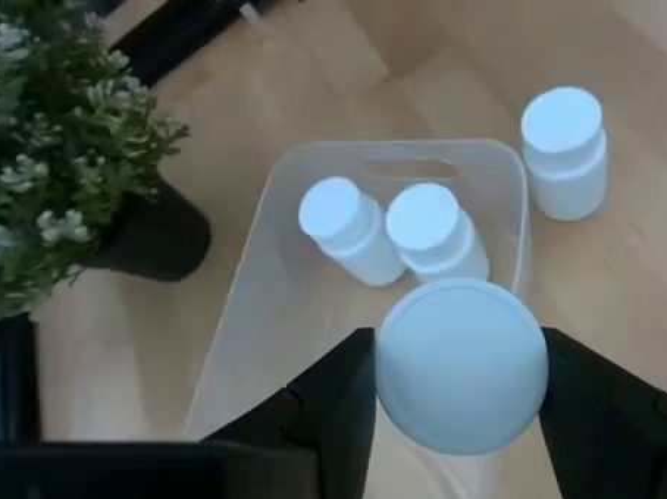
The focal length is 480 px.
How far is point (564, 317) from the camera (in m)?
0.253
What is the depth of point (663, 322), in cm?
23.4
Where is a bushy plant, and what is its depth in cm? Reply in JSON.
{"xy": [50, 137], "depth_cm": 23.1}
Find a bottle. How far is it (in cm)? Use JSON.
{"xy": [563, 126], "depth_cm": 21.7}
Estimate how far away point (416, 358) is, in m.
0.095
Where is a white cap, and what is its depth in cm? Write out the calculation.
Pixel: (462, 360)
Opposite edges: (462, 279), (462, 454)
Size in pixels = 454 − 279 = 175 px
Real size ≈ 3.4 cm
Distance = focal length × real size / size in pixels = 480 × 3.4 / 175 = 9.3 cm
